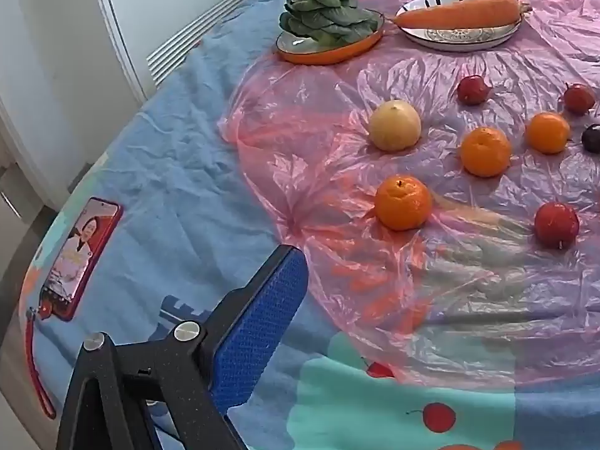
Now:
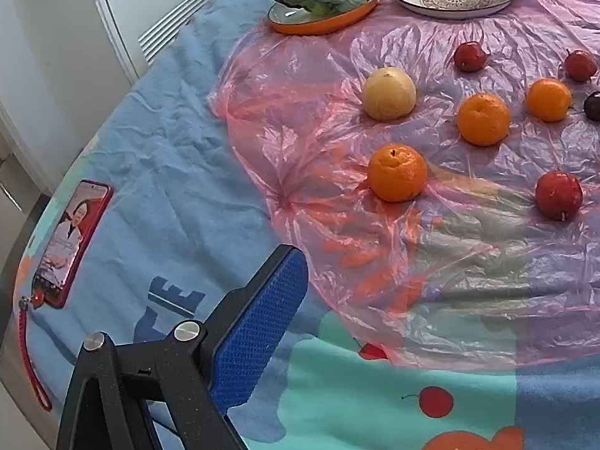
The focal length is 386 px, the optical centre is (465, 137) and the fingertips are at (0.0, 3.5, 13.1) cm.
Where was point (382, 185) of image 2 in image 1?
[388, 214]
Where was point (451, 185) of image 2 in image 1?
[454, 214]
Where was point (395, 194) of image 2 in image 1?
[401, 222]
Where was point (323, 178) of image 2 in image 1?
[331, 206]
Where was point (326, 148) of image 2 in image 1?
[335, 177]
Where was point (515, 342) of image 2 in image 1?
[514, 362]
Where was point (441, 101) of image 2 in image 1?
[445, 134]
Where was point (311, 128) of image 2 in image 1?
[321, 157]
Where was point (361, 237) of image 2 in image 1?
[369, 263]
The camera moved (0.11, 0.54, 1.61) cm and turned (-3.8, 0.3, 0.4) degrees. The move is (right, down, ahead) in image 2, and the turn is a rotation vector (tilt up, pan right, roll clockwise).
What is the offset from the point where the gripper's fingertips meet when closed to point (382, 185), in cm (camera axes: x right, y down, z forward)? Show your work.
Same point in image 1: (388, 214)
Lens distortion: small
With the camera's turn undone = (388, 214) rotated by (3.8, -0.3, -0.4) degrees = (387, 188)
Disparity in x = 387 − 382 = 5 px, too small to triangulate
Estimated depth ≈ 27.7 cm
Right of the camera ≈ -6.1 cm
Down from the camera ≈ 3.5 cm
From the fingertips = (right, down, depth) − fingertips = (-6.1, 3.5, 27.7) − (0.0, 3.5, 13.1) = (-6.1, 0.0, 14.6) cm
Between the fingers? no
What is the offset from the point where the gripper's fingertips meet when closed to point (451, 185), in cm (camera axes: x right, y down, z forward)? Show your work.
Same point in image 1: (454, 214)
Lens distortion: small
With the camera's turn undone = (454, 214) rotated by (3.8, -0.3, -0.4) degrees = (453, 188)
Disparity in y = 188 − 185 = 3 px, too small to triangulate
Estimated depth ≈ 29.3 cm
Right of the camera = (x − centre x) × depth ÷ focal length = (451 − 465) × 29.3 ÷ 386 = -1.1 cm
Down from the camera = (y − centre y) × depth ÷ focal length = (185 − 137) × 29.3 ÷ 386 = 3.6 cm
From the fingertips = (right, down, depth) − fingertips = (-1.1, 3.6, 29.3) − (0.0, 3.5, 13.1) = (-1.1, 0.1, 16.2) cm
Between the fingers? no
